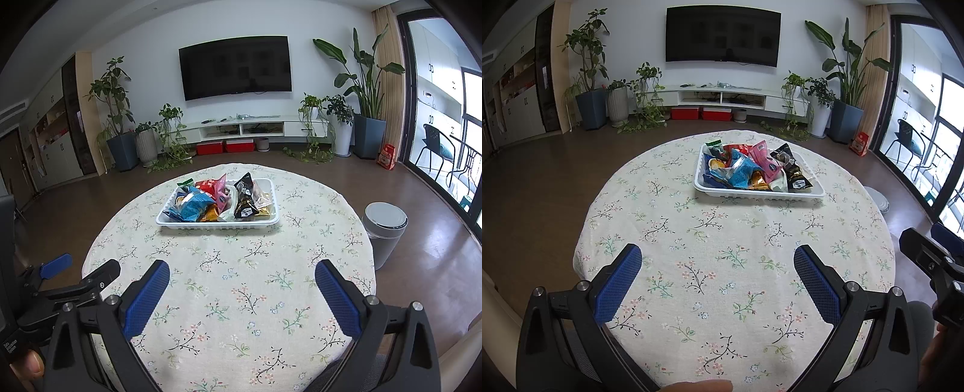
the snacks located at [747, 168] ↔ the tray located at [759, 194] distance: 5.8 cm.
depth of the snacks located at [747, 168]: 35.2 cm.
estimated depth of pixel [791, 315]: 19.1 cm.
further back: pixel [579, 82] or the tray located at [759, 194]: Pixel [579, 82].
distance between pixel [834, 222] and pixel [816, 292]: 31.6 cm.
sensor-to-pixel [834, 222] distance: 32.5 cm.
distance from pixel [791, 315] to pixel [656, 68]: 234.6 cm.
